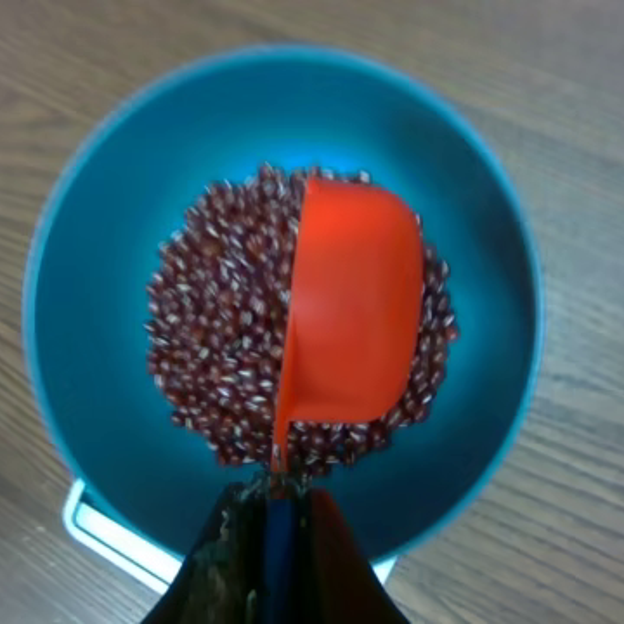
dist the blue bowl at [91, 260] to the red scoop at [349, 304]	5.2 inches.
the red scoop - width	1.1 inches.
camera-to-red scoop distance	4.8 inches.
